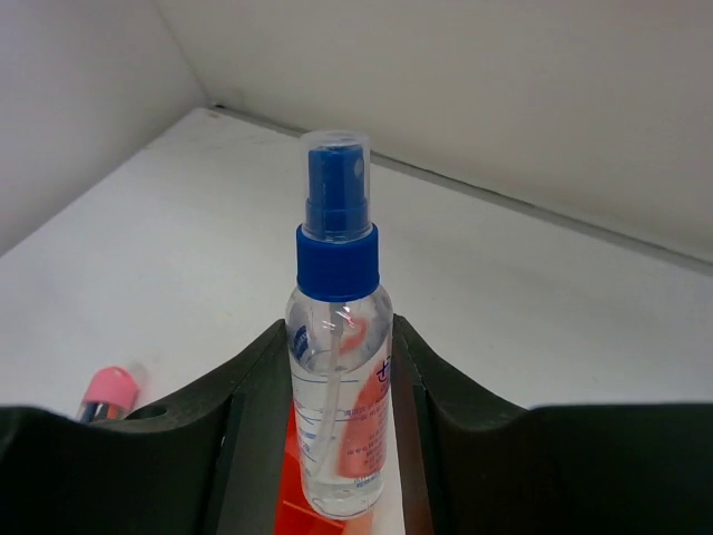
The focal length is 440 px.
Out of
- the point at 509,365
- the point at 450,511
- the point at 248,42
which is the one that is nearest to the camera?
the point at 450,511

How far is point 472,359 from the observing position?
0.392 m

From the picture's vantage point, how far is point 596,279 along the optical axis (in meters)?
0.417

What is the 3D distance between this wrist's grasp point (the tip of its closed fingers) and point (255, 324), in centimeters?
33.3

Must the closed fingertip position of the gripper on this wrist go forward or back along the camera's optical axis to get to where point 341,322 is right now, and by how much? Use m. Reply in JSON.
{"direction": "back", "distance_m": 0.030}

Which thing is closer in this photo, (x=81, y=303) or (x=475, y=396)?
(x=475, y=396)

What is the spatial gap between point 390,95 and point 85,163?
520 millimetres

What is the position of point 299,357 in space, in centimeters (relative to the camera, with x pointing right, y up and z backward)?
(-1.7, -2.5, -12.6)

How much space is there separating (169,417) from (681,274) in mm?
467

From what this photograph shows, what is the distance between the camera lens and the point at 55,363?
0.486m

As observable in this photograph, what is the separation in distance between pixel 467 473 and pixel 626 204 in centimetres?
45.3

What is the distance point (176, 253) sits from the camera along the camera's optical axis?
0.559 m

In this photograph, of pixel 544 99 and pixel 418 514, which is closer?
pixel 418 514

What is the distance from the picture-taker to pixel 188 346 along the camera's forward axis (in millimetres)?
463

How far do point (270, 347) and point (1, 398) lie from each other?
0.523m

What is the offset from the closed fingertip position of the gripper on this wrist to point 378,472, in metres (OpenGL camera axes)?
(0.012, -0.051, -0.003)

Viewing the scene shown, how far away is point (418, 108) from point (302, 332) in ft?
1.439

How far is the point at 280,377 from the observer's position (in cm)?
11.4

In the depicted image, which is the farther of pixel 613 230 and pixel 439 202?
pixel 439 202

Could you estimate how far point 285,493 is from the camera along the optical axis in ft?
0.864

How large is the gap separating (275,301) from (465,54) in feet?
1.023

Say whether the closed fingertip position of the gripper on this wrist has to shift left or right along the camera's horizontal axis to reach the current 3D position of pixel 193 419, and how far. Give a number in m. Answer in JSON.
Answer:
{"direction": "left", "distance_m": 0.020}

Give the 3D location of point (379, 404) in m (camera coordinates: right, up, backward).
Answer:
(0.006, -0.041, -0.135)

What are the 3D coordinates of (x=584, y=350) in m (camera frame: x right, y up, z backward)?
(0.194, -0.069, -0.376)

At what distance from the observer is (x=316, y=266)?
11.5cm

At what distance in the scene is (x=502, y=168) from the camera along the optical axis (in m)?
0.489

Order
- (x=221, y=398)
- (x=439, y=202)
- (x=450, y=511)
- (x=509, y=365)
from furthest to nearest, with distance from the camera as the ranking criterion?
(x=439, y=202)
(x=509, y=365)
(x=221, y=398)
(x=450, y=511)
